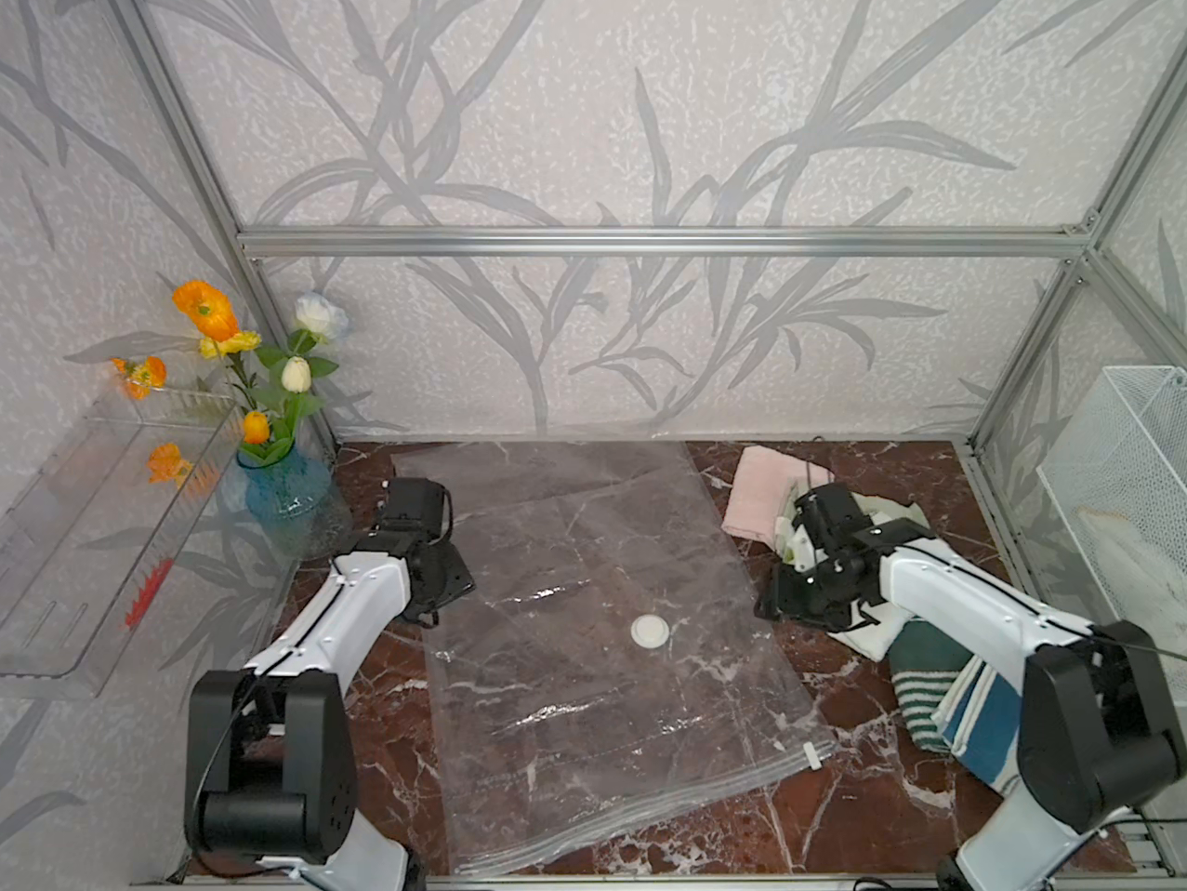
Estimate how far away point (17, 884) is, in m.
0.640
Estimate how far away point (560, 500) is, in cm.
115.2
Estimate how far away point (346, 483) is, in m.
1.175
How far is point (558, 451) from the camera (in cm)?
122.2
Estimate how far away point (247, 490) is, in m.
1.016
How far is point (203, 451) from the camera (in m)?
0.724
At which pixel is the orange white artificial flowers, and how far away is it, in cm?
(271, 383), 92.9 cm
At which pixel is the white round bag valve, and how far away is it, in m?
(650, 631), 0.973 m
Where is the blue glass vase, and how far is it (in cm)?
(295, 500), 98.9 cm
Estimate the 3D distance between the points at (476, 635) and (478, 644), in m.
0.025
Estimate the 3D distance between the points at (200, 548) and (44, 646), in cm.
31.4
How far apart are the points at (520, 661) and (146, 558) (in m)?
0.474
